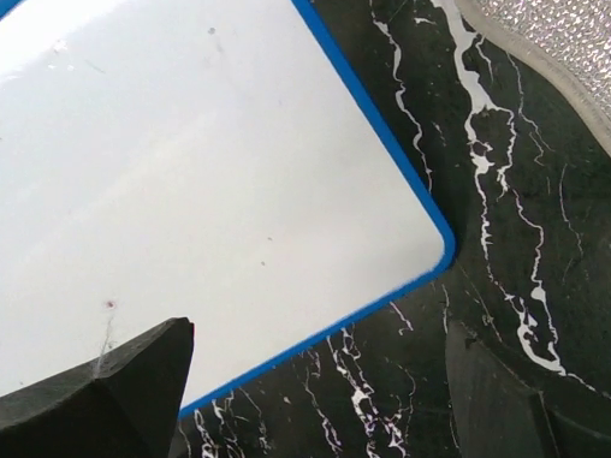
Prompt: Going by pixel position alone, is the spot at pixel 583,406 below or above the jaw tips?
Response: In the image, the spot at pixel 583,406 is below the jaw tips.

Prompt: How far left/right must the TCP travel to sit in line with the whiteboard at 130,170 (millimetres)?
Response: Lining my fingers up with the whiteboard at 130,170 takes a sideways move of 89 mm to the left.

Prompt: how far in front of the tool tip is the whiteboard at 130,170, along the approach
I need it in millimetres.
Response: The remaining forward travel before the fingers are even with the whiteboard at 130,170 is 109 mm.

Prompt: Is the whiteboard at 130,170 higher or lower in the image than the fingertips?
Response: The whiteboard at 130,170 is higher in the image.

